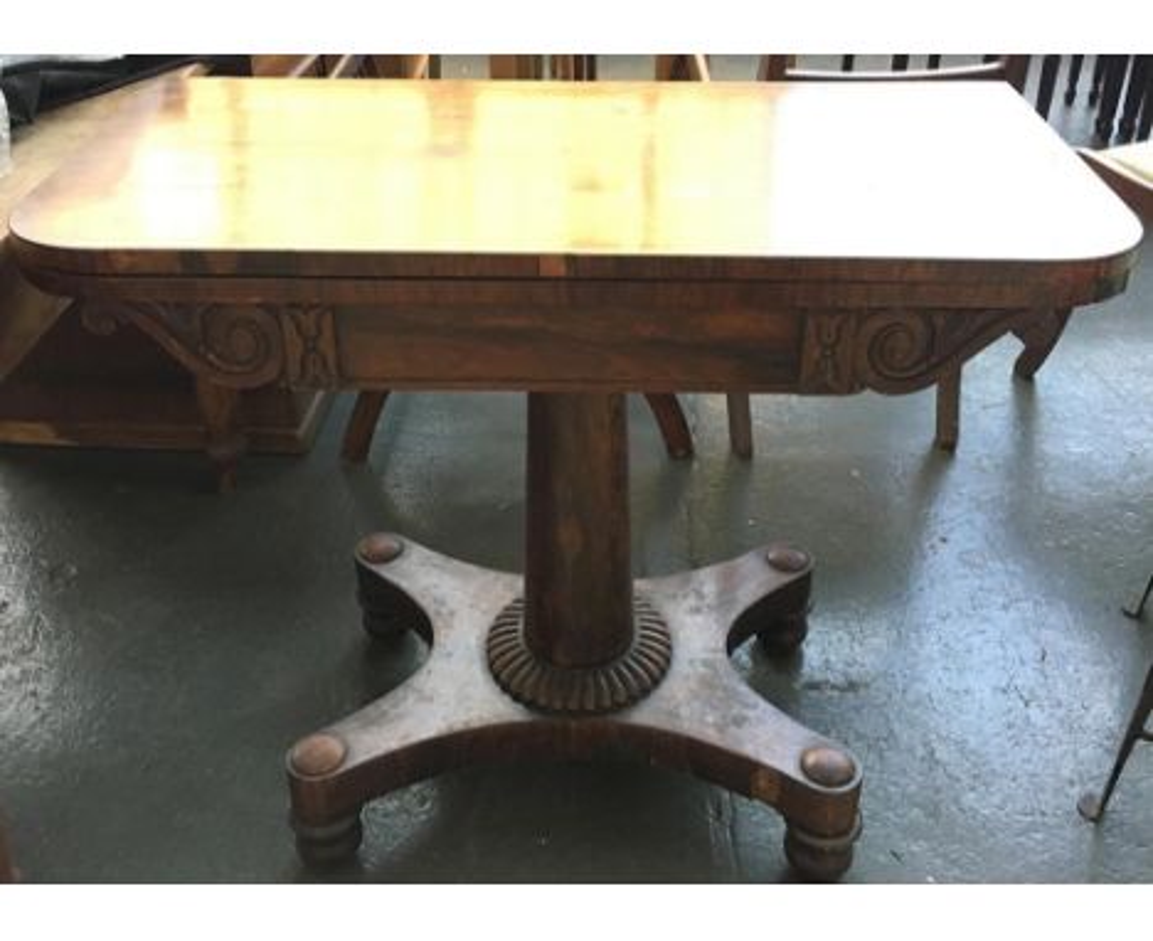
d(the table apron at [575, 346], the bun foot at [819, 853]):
0.64 meters
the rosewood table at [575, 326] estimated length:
0.94 meters
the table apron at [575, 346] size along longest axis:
0.78 meters
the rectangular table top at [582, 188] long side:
0.94 meters
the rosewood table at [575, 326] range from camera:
1.50 meters
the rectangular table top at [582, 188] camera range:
1.58 meters
